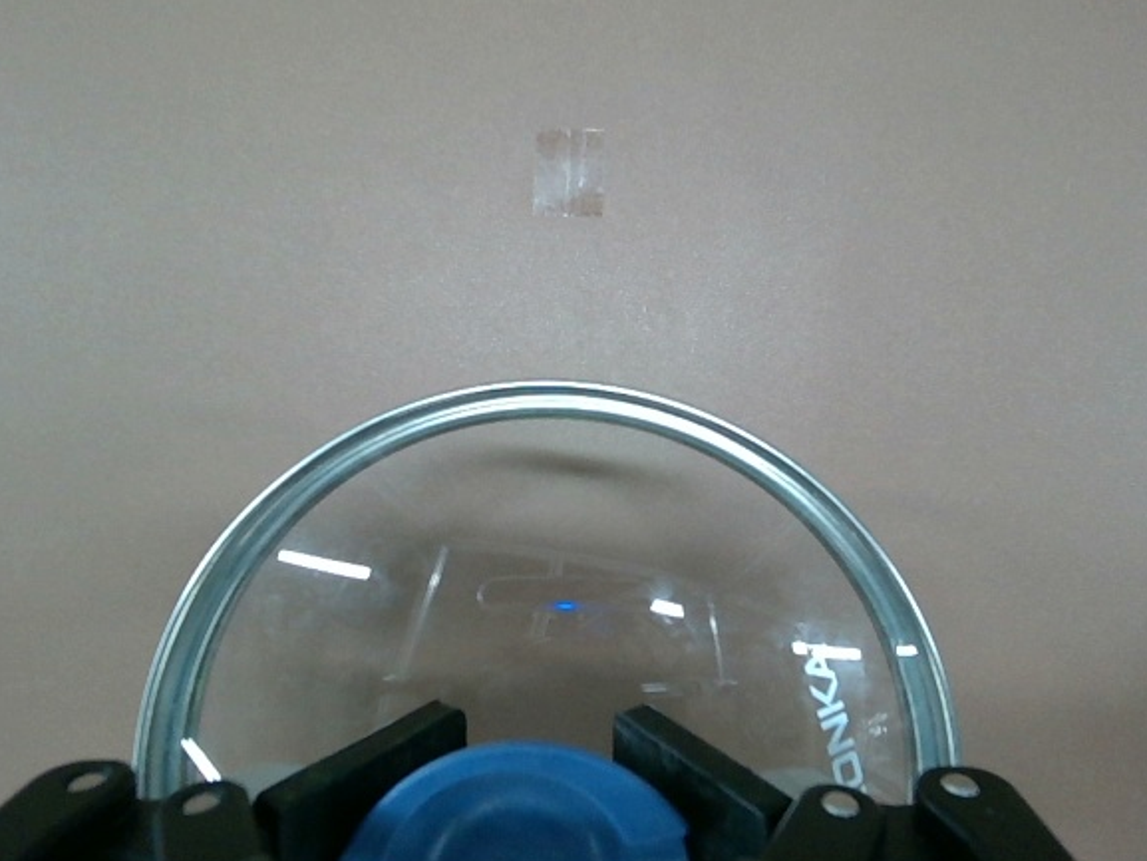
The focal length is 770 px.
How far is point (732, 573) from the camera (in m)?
0.259
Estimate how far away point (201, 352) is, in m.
0.254
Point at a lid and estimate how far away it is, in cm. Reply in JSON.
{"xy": [535, 557], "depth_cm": 25.9}
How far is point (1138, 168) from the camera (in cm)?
26.6
